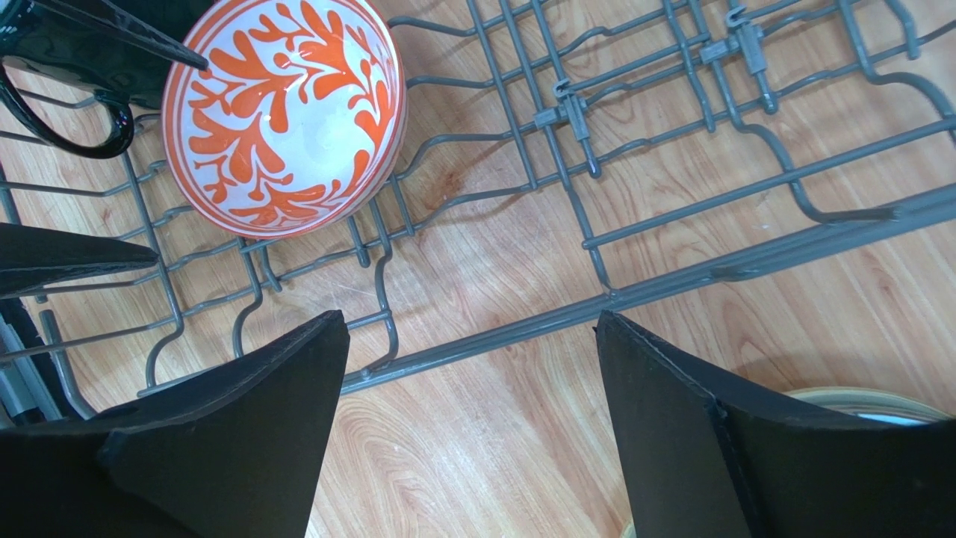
<question>Would moving right or moving left take the gripper toward the dark teal mug near (51, 47)?</question>
<answer>left</answer>
<question>Would the fingers be to the right of the dish rack near (845, 230) in this picture?</question>
<answer>No.</answer>
<question>Moving forward 0.3 metres, would the gripper's fingertips go farther than the dark teal mug near (51, 47)?</question>
<answer>Yes.</answer>
<question>To get to the dish rack near (845, 230), what vertical direction in the photo does the dark teal mug near (51, 47) need to move in?</question>
<answer>down</answer>
